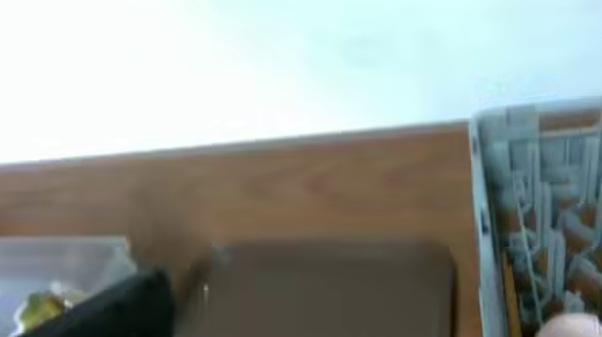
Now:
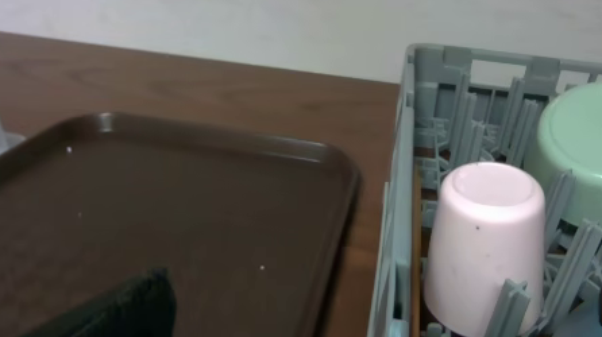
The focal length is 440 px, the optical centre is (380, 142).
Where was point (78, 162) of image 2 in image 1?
[216, 303]
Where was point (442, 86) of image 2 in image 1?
[512, 143]
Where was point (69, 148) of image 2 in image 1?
[206, 287]
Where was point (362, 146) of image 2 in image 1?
[448, 220]
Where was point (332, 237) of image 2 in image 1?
out of view
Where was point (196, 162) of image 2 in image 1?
[307, 279]
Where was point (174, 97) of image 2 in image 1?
[270, 199]
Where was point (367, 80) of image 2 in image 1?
[436, 123]
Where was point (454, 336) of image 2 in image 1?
out of view
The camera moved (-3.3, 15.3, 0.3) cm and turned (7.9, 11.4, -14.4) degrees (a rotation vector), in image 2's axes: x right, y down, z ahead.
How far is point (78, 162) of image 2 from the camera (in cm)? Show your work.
In image 1: (216, 303)
Lens distortion: small
Without the rotation = (216, 303) rotated by (-7.9, -11.4, 14.4) degrees = (42, 332)
Shift in y = 332 - 162 = 170 px
Pixels from centre = 332 - 142 = 190 px
Depth = (focal length * move down - pixels from centre * move ahead) / shift = (440 * 15.3 - 190 * 0.3) / 170 = (6732 - 57) / 170 = 6675 / 170 = 39.3 cm
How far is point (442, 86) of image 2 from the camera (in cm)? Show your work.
In image 1: (512, 143)
Lens distortion: small
Without the rotation = (512, 143) rotated by (-7.9, -11.4, 14.4) degrees = (411, 224)
Shift in y = 224 - 86 = 138 px
Pixels from centre = 224 - 142 = 82 px
Depth = (focal length * move down - pixels from centre * move ahead) / shift = (440 * 15.3 - 82 * 0.3) / 138 = (6732 - 24.6) / 138 = 6707.4 / 138 = 48.6 cm
